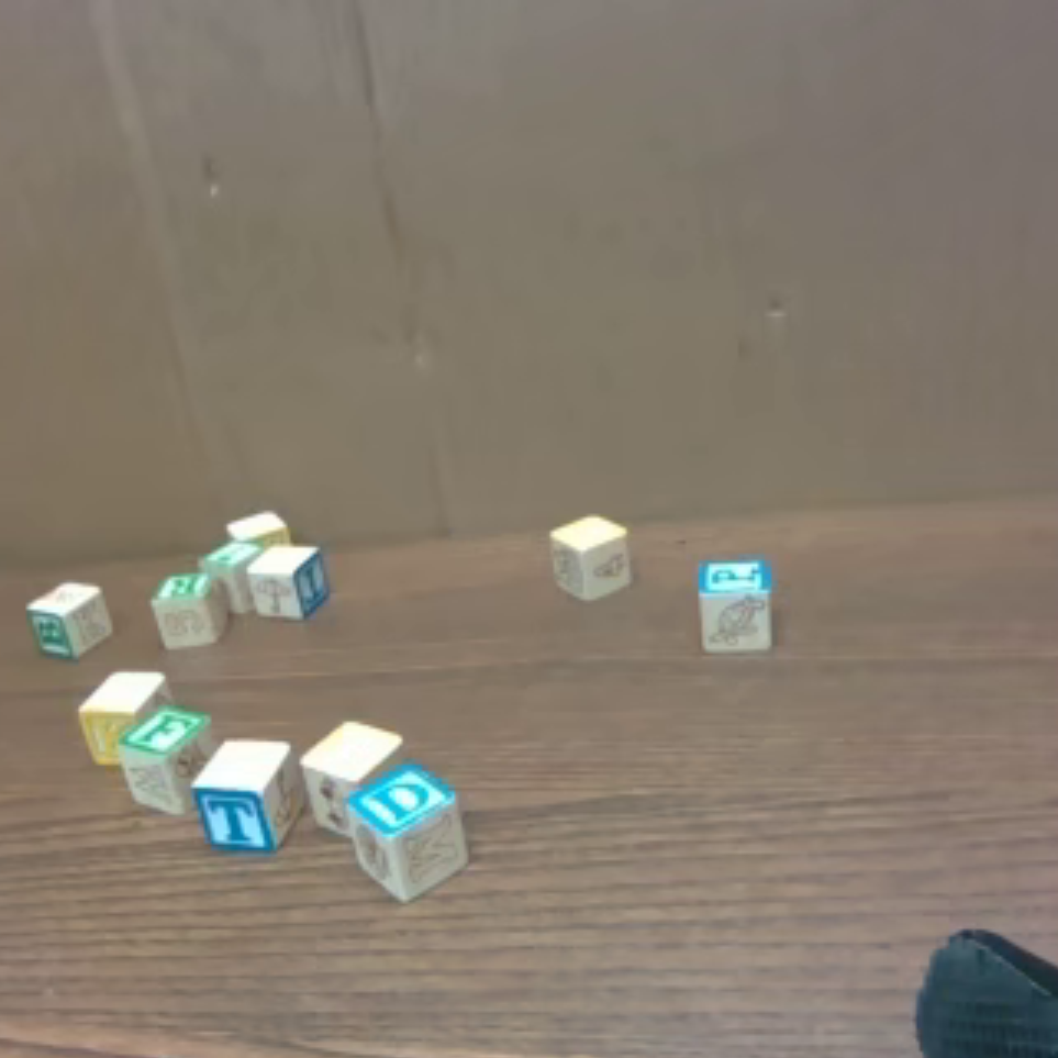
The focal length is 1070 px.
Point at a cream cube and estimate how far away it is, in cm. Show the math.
Position in the image: (360, 746)
Edges: (313, 817), (367, 726)
Size in pixels = √((367 - 313)² + (817 - 726)²) = 106 px
Real size ≈ 4.0 cm
Distance from the camera = focal length × real size / size in pixels = 1070 × 4.0 / 106 = 40.4 cm
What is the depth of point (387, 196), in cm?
57.7
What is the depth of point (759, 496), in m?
0.60
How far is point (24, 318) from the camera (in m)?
0.67
